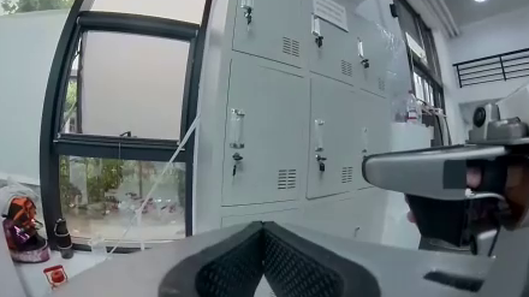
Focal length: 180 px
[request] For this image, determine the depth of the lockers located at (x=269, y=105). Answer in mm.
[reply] 547 millimetres, roughly.
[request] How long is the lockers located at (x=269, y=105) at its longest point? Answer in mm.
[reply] Roughly 437 millimetres at its longest.
